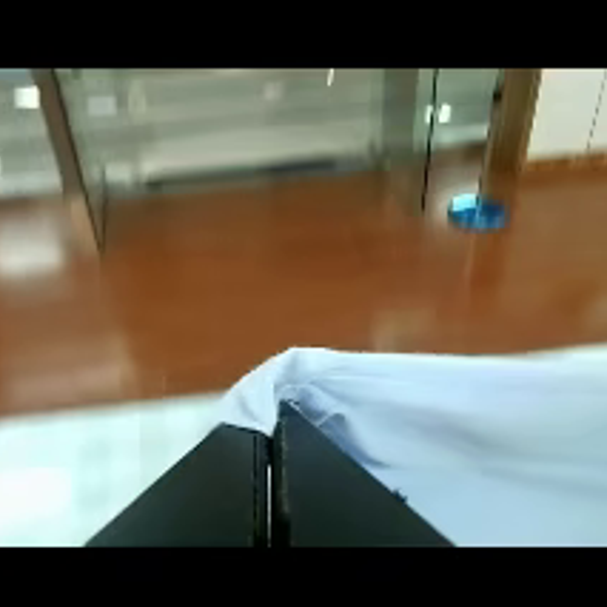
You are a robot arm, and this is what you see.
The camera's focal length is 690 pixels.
(1) distance the spot at 123,326 and the spot at 451,106
[a] 3.5 feet [b] 2.2 feet
Solution: [a] 3.5 feet
(2) distance from the spot at 7,317 to the spot at 32,141?
[a] 1.9 feet [b] 4.0 feet [c] 0.9 feet
Solution: [a] 1.9 feet
(3) Give the depth of the spot at 55,294 relative to the camera.
[a] 2.2 feet [b] 4.2 feet
Solution: [b] 4.2 feet
